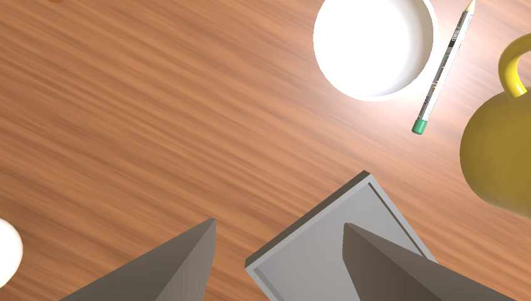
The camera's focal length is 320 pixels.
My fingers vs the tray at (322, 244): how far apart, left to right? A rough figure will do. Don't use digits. Right thirty-six millimetres.
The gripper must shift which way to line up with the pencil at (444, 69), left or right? Right.
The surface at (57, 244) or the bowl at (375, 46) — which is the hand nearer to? The bowl.
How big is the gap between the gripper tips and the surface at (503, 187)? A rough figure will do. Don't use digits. One hundred forty-nine millimetres.
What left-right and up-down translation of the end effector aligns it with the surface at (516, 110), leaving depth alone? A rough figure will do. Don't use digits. Right one hundred forty-seven millimetres, up sixty-one millimetres.
